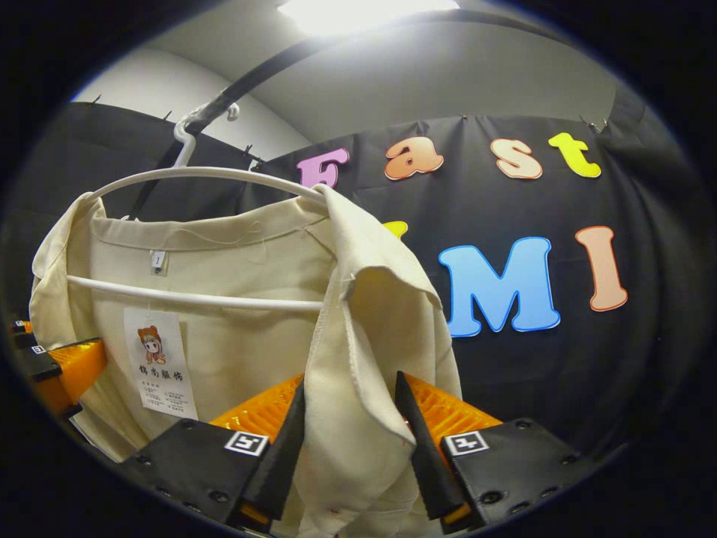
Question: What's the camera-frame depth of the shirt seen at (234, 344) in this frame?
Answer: 5.2 in

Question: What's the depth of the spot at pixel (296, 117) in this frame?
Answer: 87.0 in

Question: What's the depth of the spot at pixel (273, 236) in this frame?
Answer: 5.7 in

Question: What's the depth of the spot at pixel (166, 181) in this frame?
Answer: 28.6 in

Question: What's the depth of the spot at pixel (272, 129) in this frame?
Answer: 83.9 in

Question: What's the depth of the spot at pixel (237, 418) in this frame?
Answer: 2.9 in

